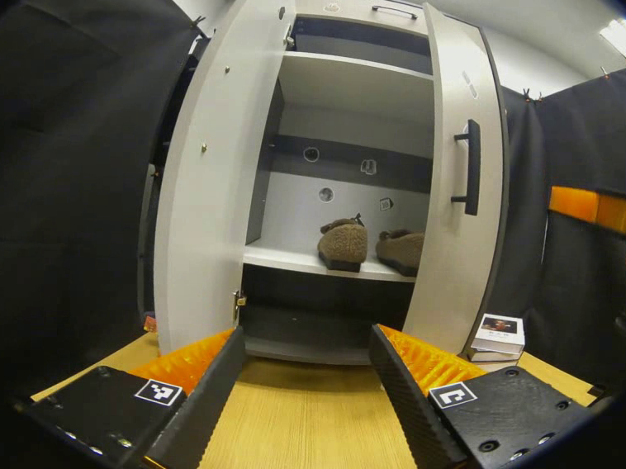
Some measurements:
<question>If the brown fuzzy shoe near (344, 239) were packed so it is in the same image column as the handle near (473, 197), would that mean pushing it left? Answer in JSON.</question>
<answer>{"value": "no"}</answer>
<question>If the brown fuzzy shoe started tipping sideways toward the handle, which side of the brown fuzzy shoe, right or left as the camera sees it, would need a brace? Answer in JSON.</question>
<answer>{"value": "right"}</answer>
